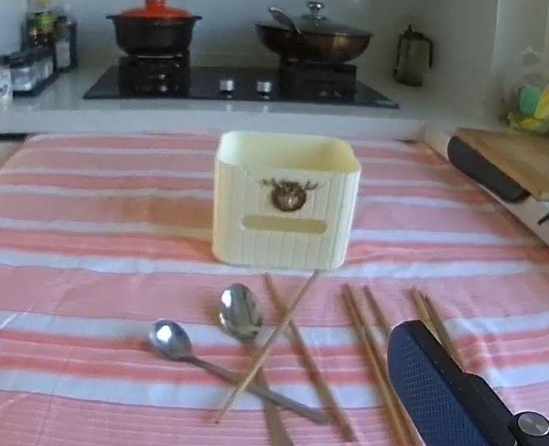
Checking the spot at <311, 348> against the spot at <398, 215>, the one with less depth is the spot at <311, 348>.
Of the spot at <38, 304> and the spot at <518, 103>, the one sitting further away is the spot at <518, 103>.
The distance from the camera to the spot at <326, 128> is 99 centimeters.
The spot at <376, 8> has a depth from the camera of 144 centimeters.
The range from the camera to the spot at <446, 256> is 60 centimeters.
